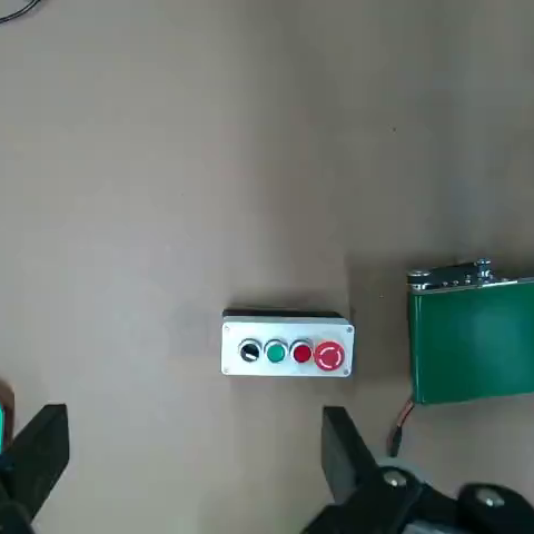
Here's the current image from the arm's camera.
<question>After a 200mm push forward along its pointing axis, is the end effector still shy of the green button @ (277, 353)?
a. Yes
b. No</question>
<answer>a. Yes</answer>
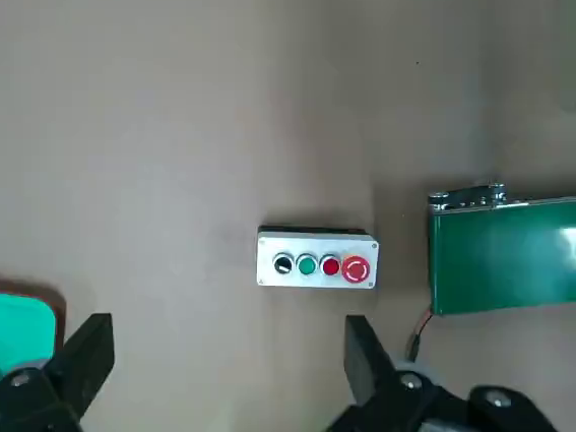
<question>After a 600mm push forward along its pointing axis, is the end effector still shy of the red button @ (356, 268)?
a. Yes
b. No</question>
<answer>b. No</answer>
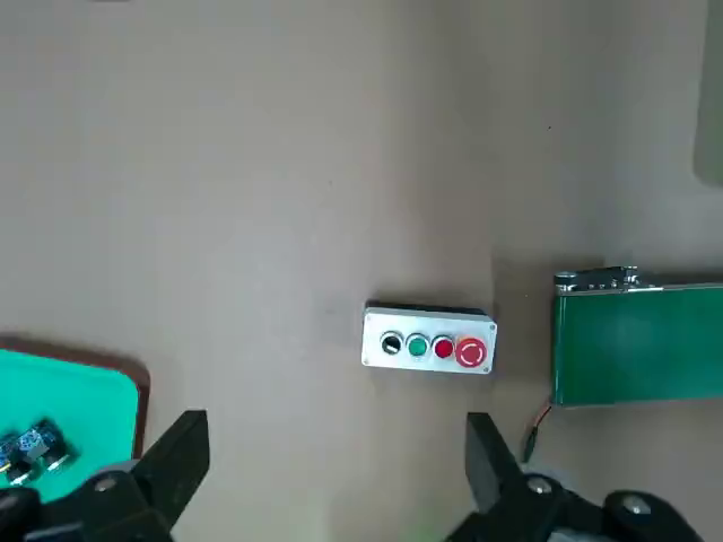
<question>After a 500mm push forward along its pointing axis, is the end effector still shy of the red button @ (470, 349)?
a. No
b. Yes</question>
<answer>a. No</answer>
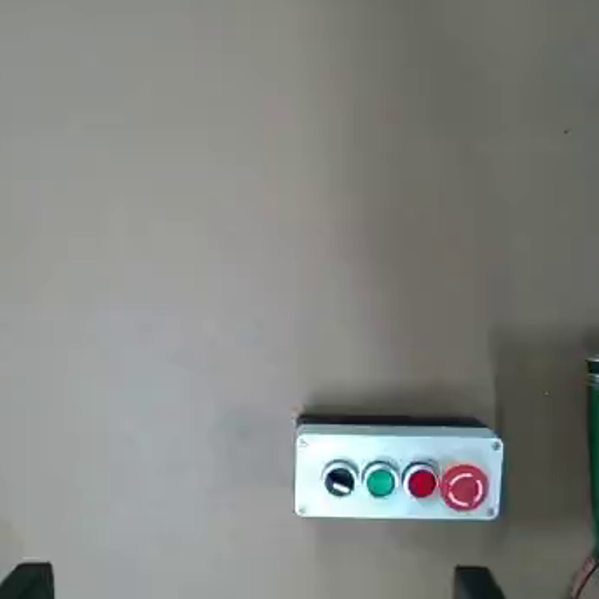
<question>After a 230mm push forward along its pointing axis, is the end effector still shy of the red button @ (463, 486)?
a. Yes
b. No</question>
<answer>a. Yes</answer>
